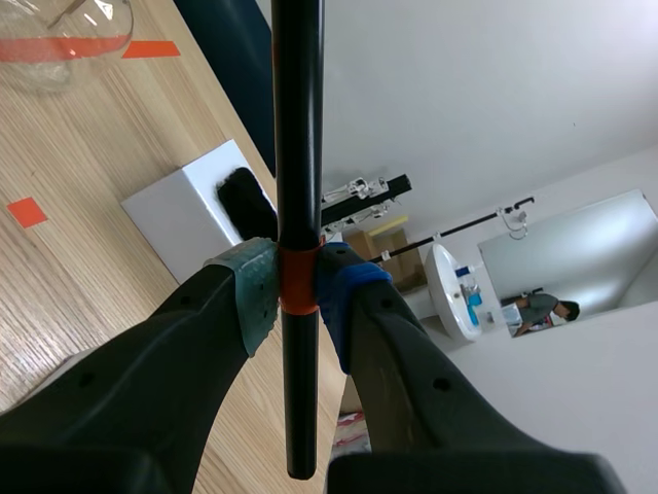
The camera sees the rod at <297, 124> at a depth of 0.3 feet.
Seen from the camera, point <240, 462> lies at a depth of 1.2 feet.
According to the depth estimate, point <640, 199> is 7.5 feet from the camera.
